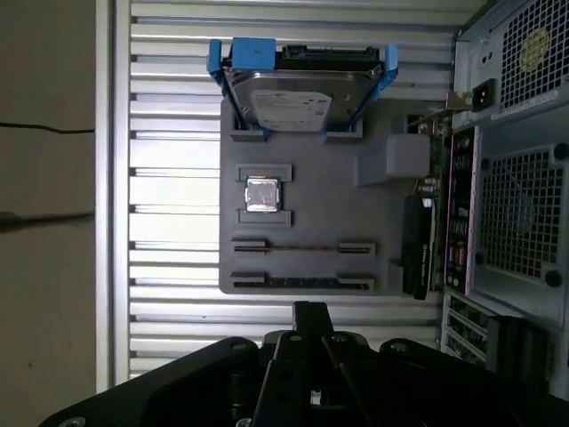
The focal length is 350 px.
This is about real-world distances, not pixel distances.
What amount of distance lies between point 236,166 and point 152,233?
117 millimetres

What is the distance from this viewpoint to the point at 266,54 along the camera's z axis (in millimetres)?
211

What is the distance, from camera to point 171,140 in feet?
1.214

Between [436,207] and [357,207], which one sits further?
[357,207]

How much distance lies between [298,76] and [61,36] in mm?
1298

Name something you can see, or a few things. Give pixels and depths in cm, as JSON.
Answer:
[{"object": "grey plastic tray", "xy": [310, 214], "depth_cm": 36.7}, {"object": "thin greenish ram stick", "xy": [303, 246], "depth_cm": 36.7}]

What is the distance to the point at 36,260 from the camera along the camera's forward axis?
3.840 feet

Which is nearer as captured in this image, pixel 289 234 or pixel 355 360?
pixel 355 360

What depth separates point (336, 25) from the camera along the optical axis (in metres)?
0.366

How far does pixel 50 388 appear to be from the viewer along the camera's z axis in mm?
1212

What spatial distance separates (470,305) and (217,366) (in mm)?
290

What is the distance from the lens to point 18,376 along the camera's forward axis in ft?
3.958

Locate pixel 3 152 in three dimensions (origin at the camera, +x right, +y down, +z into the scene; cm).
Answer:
(-94.2, -21.7, 116.0)

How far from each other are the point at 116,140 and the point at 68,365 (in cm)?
117.1

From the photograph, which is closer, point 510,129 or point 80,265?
point 510,129

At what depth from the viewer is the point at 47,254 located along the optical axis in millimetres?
1171

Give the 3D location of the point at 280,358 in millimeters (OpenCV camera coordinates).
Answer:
(-1, 40, 100)

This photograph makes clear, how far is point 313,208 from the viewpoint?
0.366 meters
